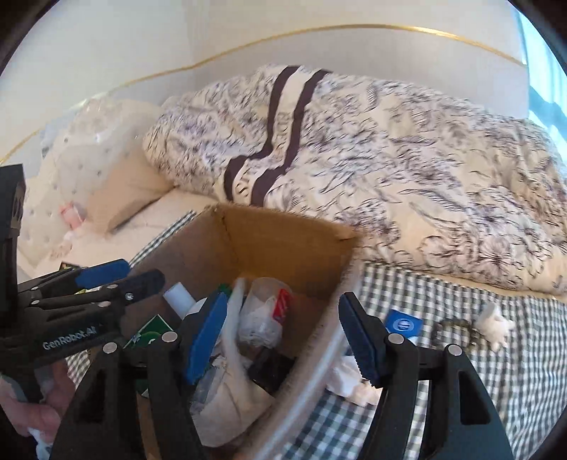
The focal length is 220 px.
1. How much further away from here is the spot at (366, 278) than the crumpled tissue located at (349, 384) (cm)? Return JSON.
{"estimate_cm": 14.9}
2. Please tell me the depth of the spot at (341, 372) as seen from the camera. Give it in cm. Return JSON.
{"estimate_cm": 20.3}
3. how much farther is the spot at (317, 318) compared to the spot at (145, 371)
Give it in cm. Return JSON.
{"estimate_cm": 23.7}
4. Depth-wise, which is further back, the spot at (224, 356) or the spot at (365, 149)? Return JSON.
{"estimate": "spot at (365, 149)"}
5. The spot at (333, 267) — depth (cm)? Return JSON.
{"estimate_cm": 25.8}
